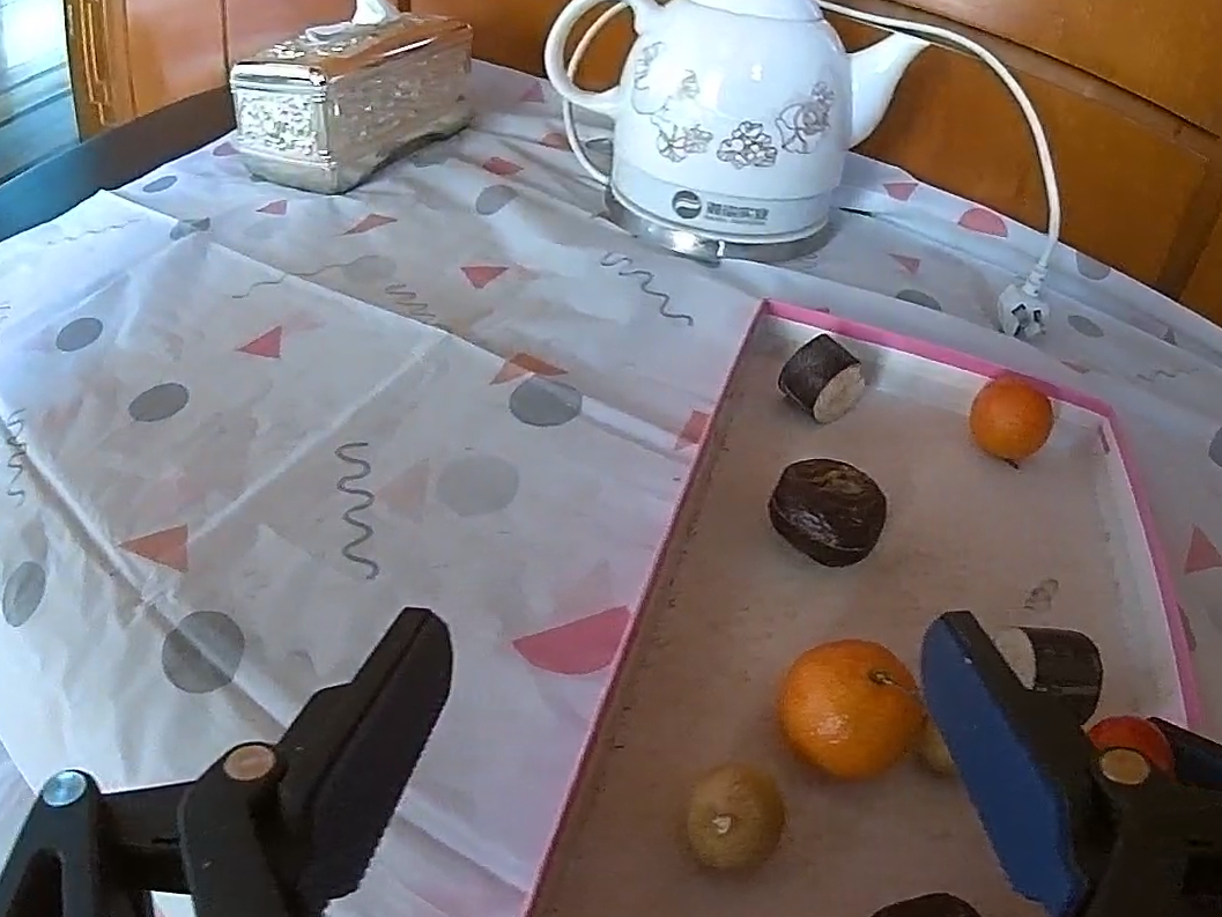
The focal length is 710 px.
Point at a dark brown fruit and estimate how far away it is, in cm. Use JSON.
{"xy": [828, 510], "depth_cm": 23.7}
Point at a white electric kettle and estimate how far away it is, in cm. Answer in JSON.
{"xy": [738, 108], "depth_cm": 36.6}
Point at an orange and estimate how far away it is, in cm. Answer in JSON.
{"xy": [853, 718], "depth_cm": 16.9}
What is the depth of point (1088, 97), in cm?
42.5
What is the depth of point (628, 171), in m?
0.421
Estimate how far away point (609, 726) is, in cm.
17.4
